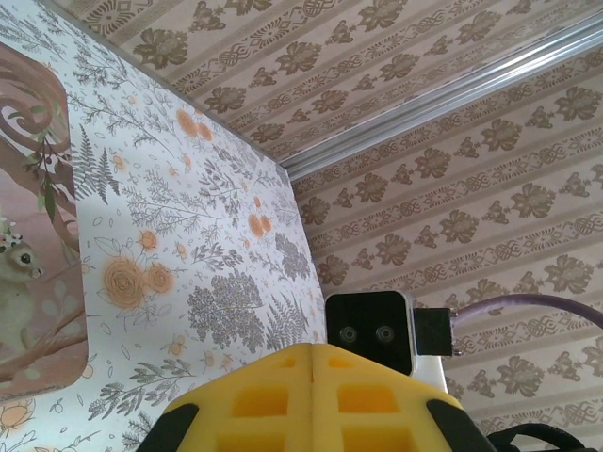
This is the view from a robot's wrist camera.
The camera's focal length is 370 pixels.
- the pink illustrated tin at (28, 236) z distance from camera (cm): 16.8
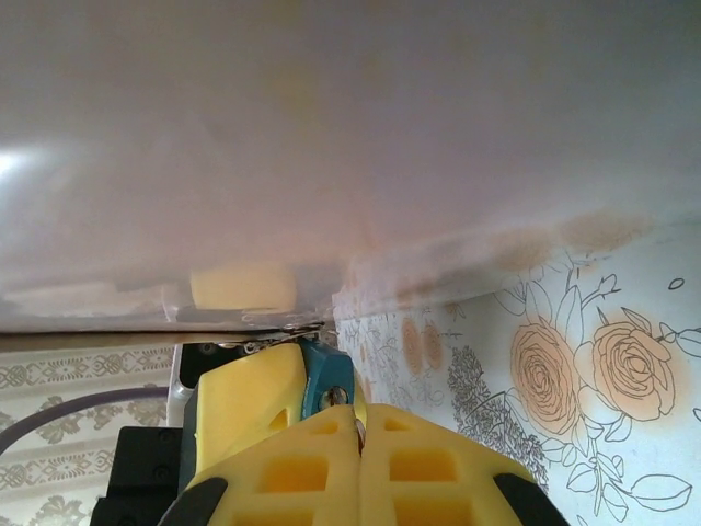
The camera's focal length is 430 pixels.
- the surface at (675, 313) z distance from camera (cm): 9.9
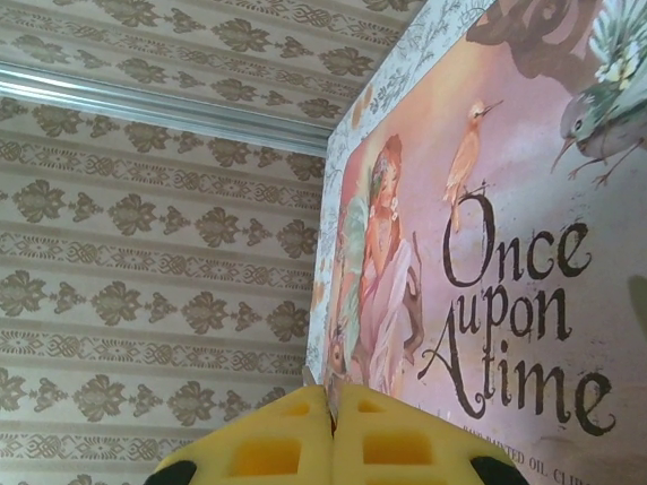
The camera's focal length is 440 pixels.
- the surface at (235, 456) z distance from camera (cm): 6.7
